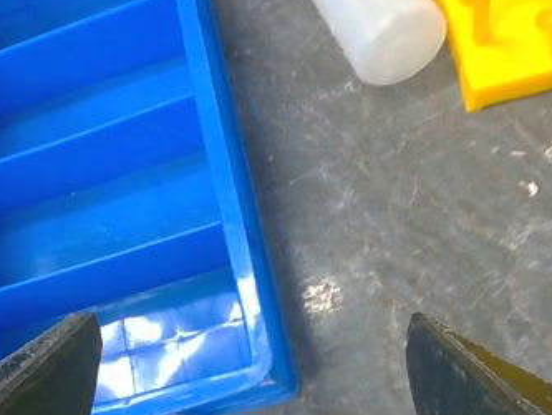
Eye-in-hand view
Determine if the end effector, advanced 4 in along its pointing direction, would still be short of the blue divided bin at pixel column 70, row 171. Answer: Yep
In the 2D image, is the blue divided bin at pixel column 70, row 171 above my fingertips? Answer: Yep
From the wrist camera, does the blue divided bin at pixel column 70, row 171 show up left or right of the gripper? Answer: left
